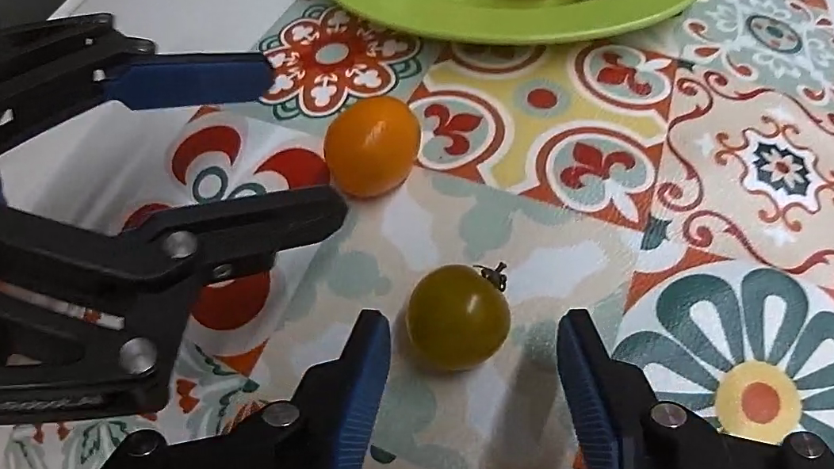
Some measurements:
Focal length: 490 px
1. 1.7 inches wide hole, the green tomato at (x=459, y=310) pass or not
(Y/N)
Y
2. How about the orange fruit at (x=371, y=139), does it exceed 3.2 inches across? (Y/N)
N
3. what depth is the green tomato at (x=459, y=310) at
Measure in inches. No need to be exact.
roughly 5 inches
4. depth of the orange fruit at (x=371, y=139)
Measure in inches. No need to be exact.
roughly 6 inches
